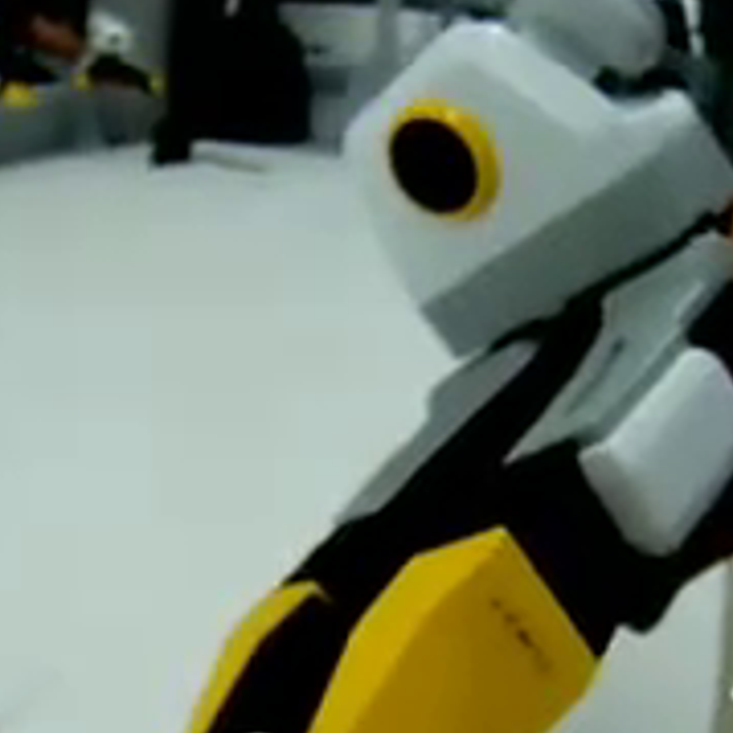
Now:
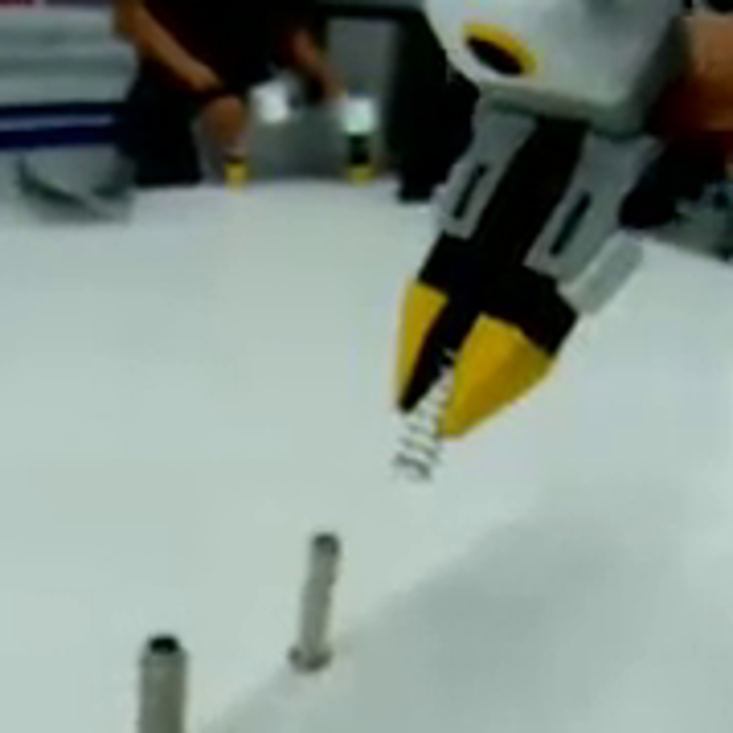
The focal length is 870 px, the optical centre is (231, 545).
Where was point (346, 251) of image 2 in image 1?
[87, 230]
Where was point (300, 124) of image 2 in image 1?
[50, 100]
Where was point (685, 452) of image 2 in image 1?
hidden
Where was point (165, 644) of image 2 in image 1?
out of view
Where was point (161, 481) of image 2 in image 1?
out of view
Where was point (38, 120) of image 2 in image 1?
out of view
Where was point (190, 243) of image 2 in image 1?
out of view
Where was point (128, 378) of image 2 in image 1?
out of view
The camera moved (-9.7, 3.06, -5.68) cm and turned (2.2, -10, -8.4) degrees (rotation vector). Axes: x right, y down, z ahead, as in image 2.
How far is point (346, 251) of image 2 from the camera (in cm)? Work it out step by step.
Same point in image 1: (87, 230)
Lens distortion: too large to triangulate
Estimated depth ~ 104.5 cm
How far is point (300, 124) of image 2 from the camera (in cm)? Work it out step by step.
Same point in image 1: (50, 100)
Lens distortion: too large to triangulate
Estimated depth ~ 151.0 cm
